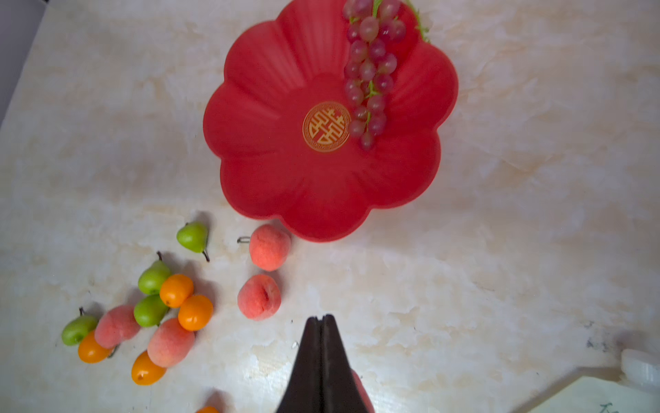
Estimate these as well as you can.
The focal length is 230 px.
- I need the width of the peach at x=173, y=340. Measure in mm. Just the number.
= 38
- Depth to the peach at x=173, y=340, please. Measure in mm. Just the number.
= 234
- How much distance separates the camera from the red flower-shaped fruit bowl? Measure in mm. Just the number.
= 273
